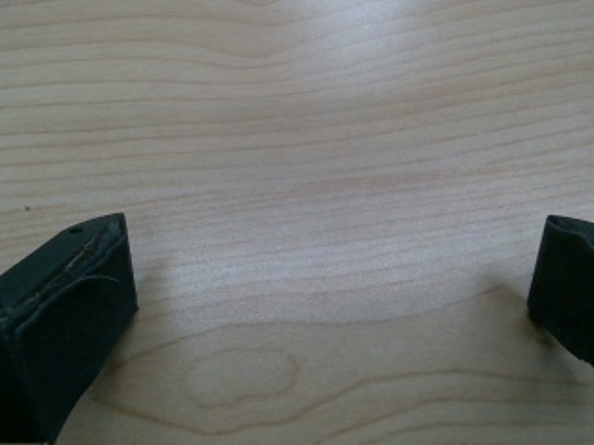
Between pixel (43, 416) and pixel (310, 26), the one that lies farther from the camera is pixel (310, 26).
Looking through the camera, pixel (201, 110) is about 6.1 in away.
Of pixel (82, 95) and pixel (25, 280), the one with the larger depth is pixel (82, 95).
Pixel (271, 364) lies at roughly 4.5 in from the camera.
